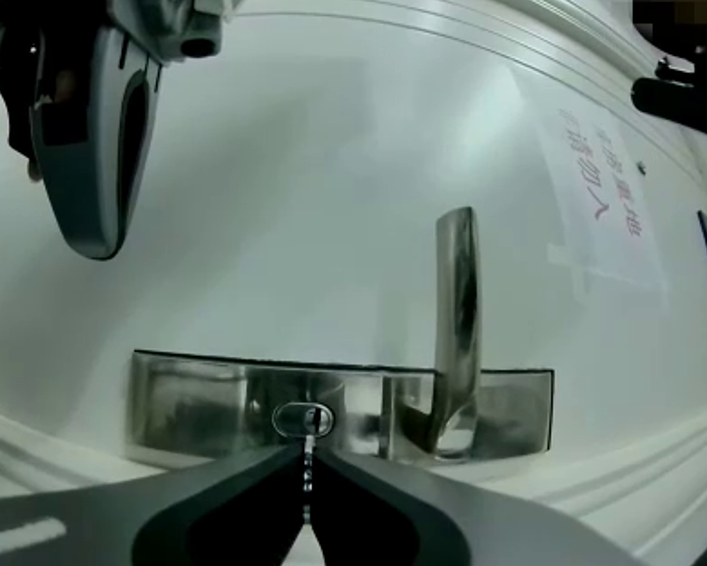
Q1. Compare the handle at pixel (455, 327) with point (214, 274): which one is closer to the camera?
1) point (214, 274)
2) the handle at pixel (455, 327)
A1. 2

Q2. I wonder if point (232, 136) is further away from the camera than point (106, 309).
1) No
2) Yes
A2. 2

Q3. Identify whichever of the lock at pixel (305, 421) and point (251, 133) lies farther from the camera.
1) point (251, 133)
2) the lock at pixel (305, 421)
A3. 1

